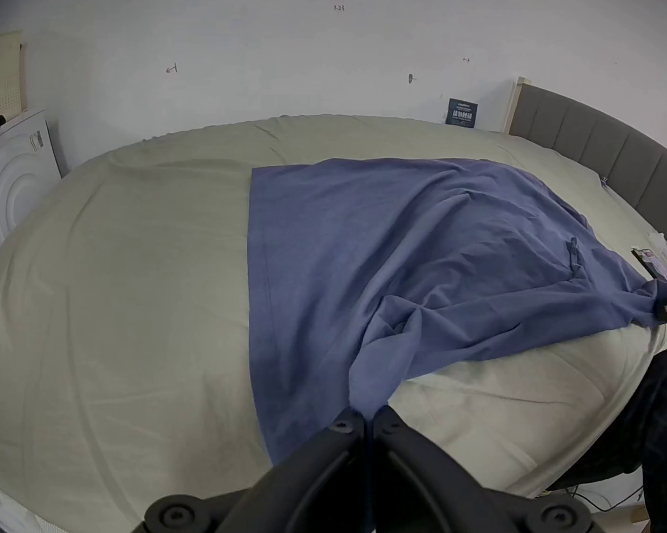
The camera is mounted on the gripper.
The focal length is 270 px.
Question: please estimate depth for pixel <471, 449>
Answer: 139 mm

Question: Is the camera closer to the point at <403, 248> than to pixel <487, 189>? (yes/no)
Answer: yes

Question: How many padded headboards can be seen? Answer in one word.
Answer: One

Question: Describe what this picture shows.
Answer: A black gripper holds part of a blue-purple cloth spread over a bed with a pale beige-green sheet, with a grey padded headboard on the right and a white front-loading machine on the left.

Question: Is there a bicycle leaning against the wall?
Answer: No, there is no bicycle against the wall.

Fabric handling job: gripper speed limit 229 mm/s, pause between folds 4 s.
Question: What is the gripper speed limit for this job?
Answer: 229 mm/s

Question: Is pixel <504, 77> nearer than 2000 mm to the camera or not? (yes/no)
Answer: yes

